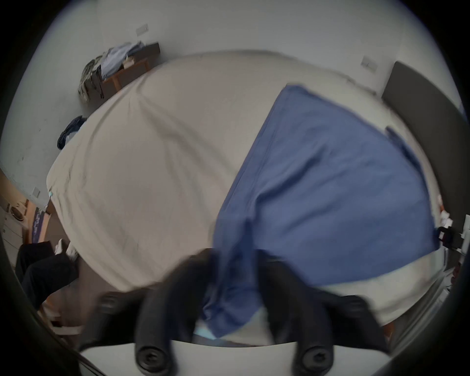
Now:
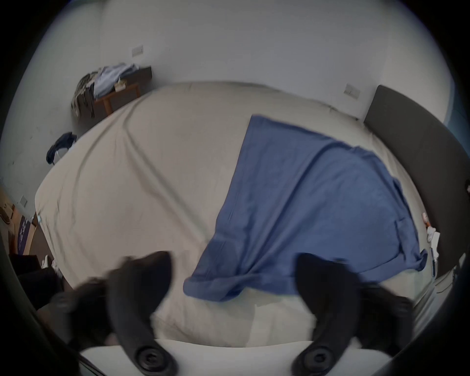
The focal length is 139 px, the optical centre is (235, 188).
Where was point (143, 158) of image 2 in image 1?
[160, 112]
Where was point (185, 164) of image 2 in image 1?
[205, 111]
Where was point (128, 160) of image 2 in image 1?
[145, 116]
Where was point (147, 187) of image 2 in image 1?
[166, 133]
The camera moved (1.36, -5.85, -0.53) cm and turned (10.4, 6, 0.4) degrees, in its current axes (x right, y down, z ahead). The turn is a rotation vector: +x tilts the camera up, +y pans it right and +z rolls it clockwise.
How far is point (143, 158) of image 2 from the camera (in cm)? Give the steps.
Same point in image 1: (160, 112)
Lens distortion: too large to triangulate
Estimated depth ≈ 28.1 cm
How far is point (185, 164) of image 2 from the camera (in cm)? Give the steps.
Same point in image 1: (205, 111)
Lens distortion: too large to triangulate
Estimated depth ≈ 27.8 cm
